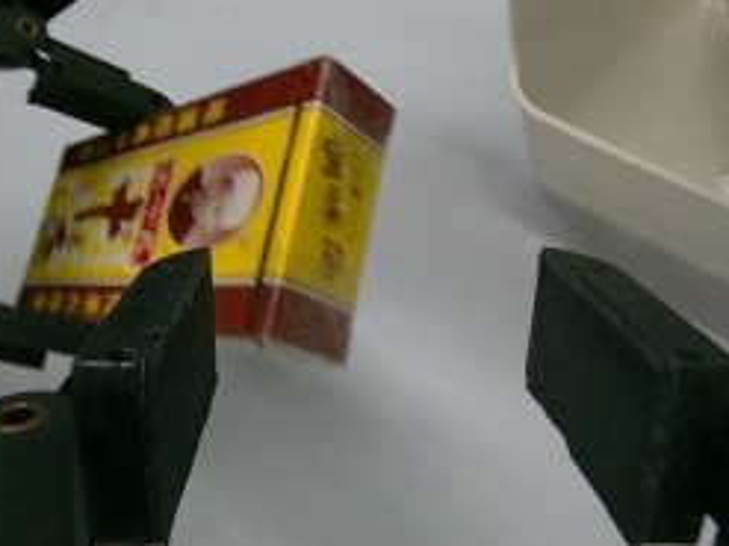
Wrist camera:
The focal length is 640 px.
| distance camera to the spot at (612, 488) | 0.081 meters |
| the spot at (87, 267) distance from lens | 0.164 meters |
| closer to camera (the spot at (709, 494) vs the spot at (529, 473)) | The spot at (709, 494) |
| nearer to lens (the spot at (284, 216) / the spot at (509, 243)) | The spot at (284, 216) |
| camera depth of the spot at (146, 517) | 0.065 meters |
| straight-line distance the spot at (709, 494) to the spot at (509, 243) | 0.178 meters |
